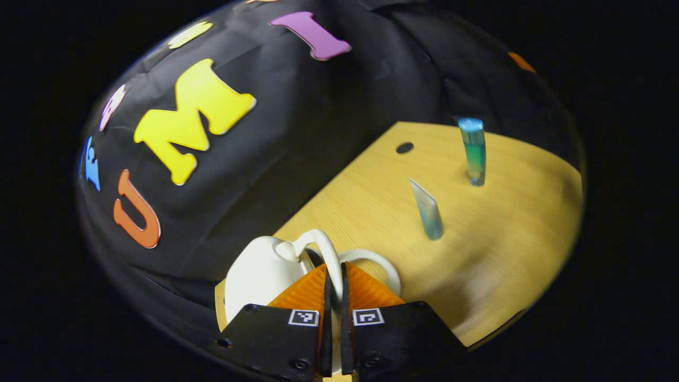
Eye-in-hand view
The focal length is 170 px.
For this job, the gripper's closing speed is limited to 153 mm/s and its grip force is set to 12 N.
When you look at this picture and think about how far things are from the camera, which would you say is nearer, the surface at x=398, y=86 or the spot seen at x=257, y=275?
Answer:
The spot seen at x=257, y=275 is in front.
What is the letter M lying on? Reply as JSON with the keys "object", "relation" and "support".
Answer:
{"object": "letter M", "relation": "on", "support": "black cloth"}
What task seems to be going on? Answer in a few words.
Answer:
Gripping a white cup by its handle
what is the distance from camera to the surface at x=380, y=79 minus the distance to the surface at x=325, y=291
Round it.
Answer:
I'd say 34 centimeters.
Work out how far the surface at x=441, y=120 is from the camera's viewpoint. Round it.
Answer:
Roughly 51 centimeters from the viewpoint.
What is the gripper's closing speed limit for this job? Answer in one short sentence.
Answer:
The closing speed limit is 153 mm/s.
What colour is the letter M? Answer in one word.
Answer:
Yellow
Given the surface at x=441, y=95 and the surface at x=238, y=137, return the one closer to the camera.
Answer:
It's the surface at x=238, y=137.
